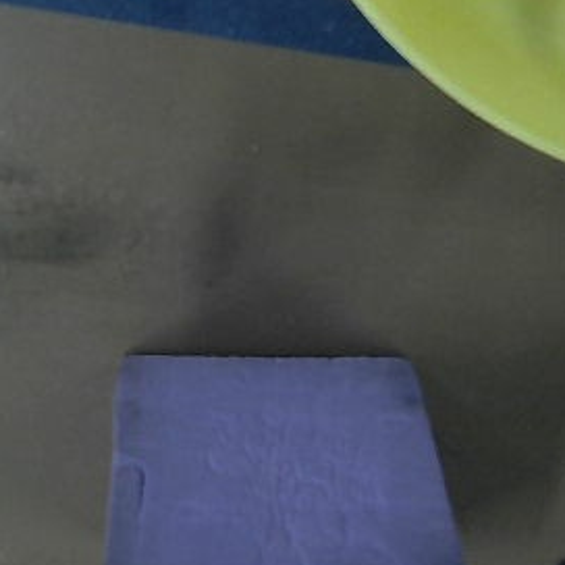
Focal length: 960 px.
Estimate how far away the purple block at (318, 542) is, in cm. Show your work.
True size ≈ 5.6 cm
Edge pixels: (106, 542), (460, 542)
Size in pixels = 460 - 106 = 354 px
Distance from the camera = focal length · true size / size in pixels = 960 · 5.6 / 354 = 15.2 cm
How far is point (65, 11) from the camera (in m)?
0.158
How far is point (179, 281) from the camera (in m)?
0.186
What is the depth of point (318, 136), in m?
0.169
